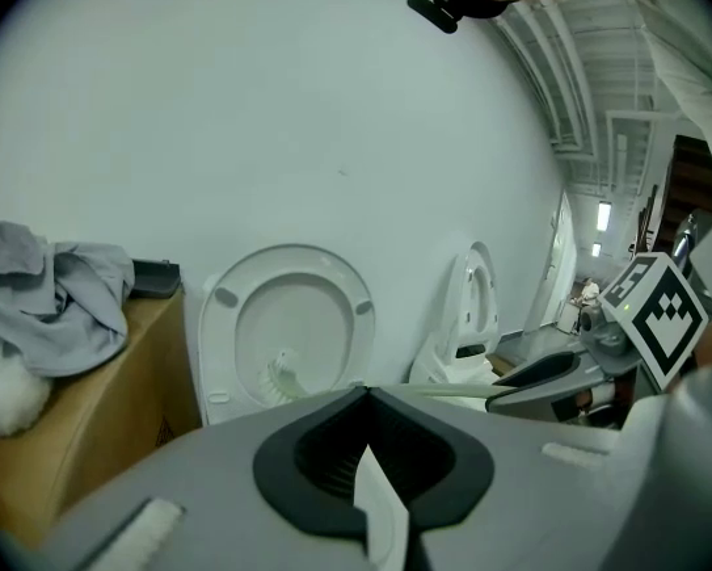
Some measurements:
camera to point [285, 193] distance pls
In meters, please. Tell me briefly.
Estimated at 0.494 meters.

depth from camera for point [424, 130]
In meters, please. Tell me briefly.
Roughly 0.622 meters.

What depth would a depth sensor at the camera report for point [383, 201] in meters? Tell me briefly.
About 0.634 meters from the camera.

Pick the nearer of point [283, 210] and point [530, 373]. Answer in a sentence.
The nearer one is point [530, 373].

From point [472, 146], how far is point [285, 193] in meters? Answer in a sentence.
The distance is about 0.896 meters.

